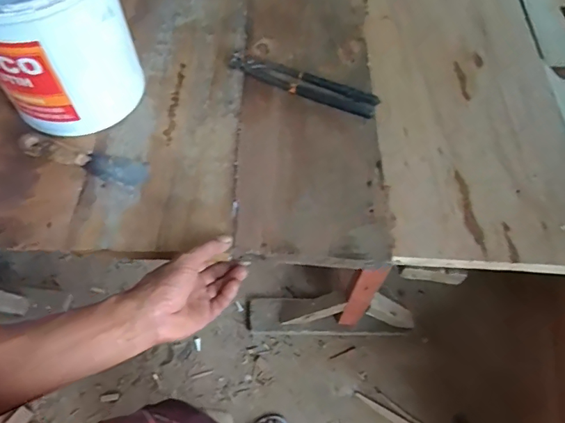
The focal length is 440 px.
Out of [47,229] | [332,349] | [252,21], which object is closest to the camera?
[47,229]

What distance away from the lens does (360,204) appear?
0.549 metres

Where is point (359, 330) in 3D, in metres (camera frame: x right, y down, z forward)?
(0.240, 0.372, 1.371)

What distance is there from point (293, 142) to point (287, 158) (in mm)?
28

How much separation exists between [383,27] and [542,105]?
10.81 inches

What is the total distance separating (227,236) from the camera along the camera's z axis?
52.2 cm

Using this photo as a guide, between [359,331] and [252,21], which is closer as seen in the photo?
[252,21]

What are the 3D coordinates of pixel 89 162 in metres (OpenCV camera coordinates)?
(-0.245, -0.062, 0.558)

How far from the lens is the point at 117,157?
0.566 metres

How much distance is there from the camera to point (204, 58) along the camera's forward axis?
2.191 ft

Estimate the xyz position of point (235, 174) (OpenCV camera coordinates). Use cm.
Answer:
(-6.0, -4.8, 56.3)

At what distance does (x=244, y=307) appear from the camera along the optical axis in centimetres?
140.4

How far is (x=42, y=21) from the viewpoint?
443 mm

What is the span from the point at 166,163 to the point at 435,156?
0.358 m

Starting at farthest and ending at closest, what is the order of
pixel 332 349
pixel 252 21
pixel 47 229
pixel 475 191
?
pixel 332 349
pixel 252 21
pixel 475 191
pixel 47 229

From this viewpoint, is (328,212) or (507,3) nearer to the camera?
(328,212)

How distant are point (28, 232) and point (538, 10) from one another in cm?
88.1

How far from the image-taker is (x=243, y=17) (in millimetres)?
714

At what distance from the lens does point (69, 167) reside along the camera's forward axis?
55.8 cm

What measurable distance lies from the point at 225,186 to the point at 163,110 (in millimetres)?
157

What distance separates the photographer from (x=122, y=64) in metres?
0.567

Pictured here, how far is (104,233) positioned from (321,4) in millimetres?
508

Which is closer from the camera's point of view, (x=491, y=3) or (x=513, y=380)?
(x=491, y=3)
